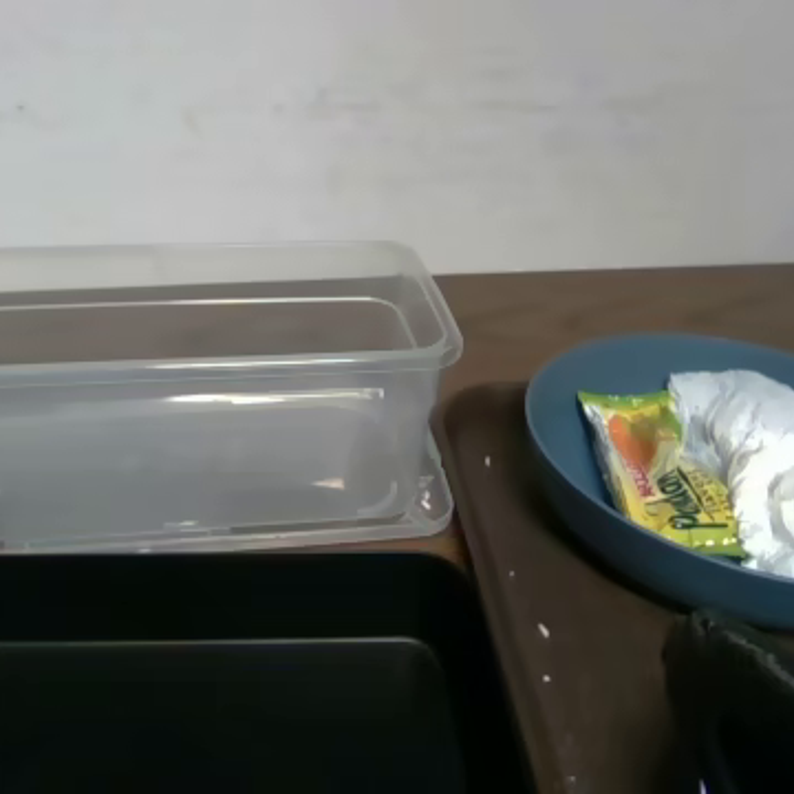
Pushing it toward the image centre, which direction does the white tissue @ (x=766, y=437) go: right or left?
left
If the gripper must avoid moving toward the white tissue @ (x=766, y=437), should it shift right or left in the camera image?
left
